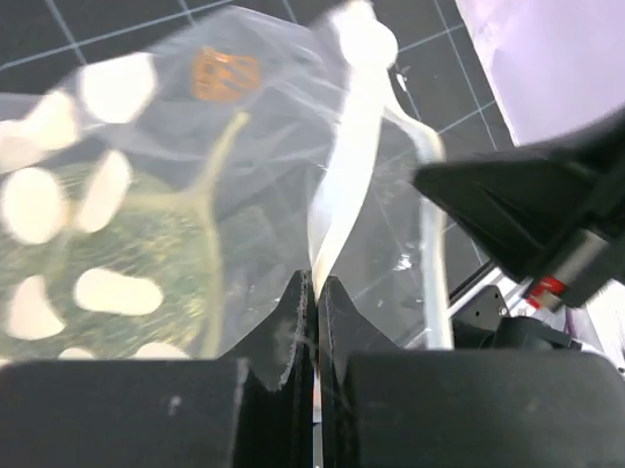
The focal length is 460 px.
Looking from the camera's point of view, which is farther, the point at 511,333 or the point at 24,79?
the point at 511,333

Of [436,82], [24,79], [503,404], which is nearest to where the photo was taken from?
[503,404]

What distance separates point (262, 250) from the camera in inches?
17.54

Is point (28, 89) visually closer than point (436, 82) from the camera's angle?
Yes

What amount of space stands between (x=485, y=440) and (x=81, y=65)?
432 millimetres

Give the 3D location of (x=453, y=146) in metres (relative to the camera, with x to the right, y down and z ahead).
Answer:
(0.179, -0.111, 0.567)

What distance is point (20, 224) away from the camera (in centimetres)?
35.3

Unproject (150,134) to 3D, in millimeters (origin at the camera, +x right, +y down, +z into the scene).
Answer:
(-144, -88, 406)

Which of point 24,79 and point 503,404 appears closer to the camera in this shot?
point 503,404

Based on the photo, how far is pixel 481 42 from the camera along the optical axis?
603mm

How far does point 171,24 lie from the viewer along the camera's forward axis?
41.3 centimetres

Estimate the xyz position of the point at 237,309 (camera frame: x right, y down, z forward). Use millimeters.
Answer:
(-70, 70, 425)

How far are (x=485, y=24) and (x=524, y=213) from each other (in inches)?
19.59

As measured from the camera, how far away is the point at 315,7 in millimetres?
483

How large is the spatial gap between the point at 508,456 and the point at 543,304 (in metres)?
0.196

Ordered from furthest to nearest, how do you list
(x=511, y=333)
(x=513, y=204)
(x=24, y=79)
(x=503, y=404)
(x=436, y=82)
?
(x=436, y=82)
(x=511, y=333)
(x=24, y=79)
(x=513, y=204)
(x=503, y=404)

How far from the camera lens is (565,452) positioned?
0.097ft

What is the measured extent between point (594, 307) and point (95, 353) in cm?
68.3

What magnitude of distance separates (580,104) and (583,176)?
0.509 metres

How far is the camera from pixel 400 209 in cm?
52.4

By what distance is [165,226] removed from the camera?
0.404m

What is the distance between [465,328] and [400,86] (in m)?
0.296

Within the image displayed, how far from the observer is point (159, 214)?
0.403 m
